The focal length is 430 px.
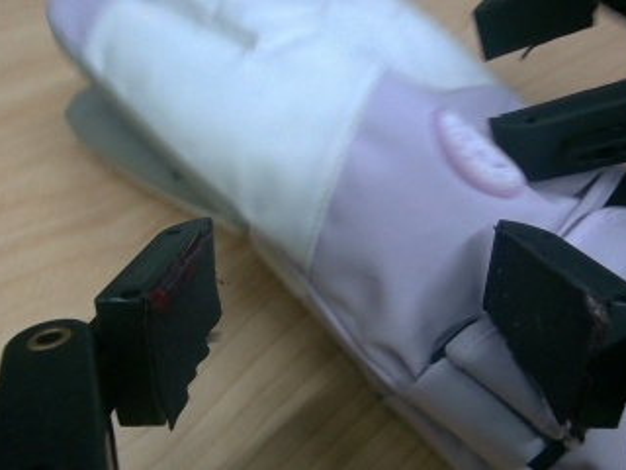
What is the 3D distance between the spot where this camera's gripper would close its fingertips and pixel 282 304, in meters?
0.046

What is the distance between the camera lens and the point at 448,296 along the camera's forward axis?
0.289ft

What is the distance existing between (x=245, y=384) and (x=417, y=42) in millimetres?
118

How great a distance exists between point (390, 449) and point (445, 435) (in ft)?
0.092

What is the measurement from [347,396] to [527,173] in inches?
3.49

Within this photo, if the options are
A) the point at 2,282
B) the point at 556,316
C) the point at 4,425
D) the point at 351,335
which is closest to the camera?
the point at 4,425

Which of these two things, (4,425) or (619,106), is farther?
(619,106)

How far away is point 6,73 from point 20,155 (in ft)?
0.186

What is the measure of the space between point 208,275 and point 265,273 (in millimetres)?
67

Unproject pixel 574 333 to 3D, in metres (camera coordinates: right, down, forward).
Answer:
(0.040, 0.015, 0.065)

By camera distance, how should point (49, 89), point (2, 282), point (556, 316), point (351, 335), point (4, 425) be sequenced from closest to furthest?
point (4, 425)
point (556, 316)
point (351, 335)
point (2, 282)
point (49, 89)

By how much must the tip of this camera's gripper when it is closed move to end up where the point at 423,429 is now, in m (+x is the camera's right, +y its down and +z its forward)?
(0.022, 0.049, 0.009)

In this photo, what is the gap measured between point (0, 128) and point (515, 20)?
217 mm

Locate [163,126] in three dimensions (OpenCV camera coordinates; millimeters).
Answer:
(-37, -27, 105)

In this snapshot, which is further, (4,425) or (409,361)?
(409,361)

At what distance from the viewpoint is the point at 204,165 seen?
101mm

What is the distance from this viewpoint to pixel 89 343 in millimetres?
62

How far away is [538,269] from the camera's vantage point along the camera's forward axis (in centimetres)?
7.2

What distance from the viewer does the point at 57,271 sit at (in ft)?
0.484

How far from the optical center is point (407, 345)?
0.088 meters

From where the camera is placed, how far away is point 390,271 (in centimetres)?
8.8

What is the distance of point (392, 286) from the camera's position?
0.288 feet

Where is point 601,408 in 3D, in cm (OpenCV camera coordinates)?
(4.4, 2.6, 6.4)

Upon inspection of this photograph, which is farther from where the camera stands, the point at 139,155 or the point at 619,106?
the point at 139,155

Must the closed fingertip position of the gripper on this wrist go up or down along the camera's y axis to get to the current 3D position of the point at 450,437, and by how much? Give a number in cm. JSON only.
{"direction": "down", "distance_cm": 4.3}

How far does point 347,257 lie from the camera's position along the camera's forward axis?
0.298 ft

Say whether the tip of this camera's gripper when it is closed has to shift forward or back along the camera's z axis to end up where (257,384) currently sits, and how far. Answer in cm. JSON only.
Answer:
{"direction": "forward", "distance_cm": 2.1}
